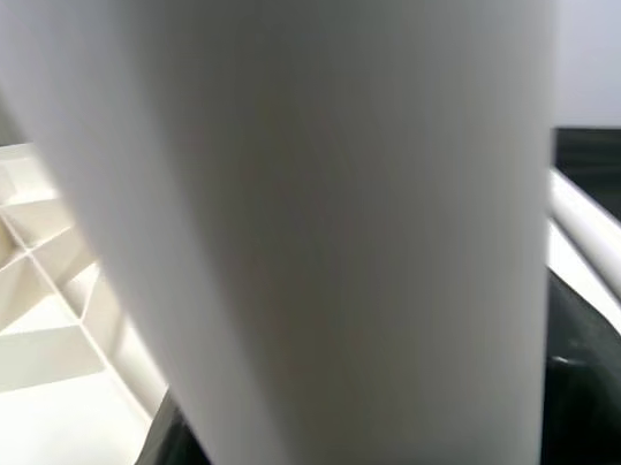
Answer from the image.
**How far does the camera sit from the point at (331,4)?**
4.2 cm

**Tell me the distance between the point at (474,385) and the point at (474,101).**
3.6 cm

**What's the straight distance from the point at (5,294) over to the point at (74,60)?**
26.5 cm

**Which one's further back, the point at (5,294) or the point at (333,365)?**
the point at (5,294)

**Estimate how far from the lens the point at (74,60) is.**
4.5 cm

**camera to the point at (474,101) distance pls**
4.7 cm

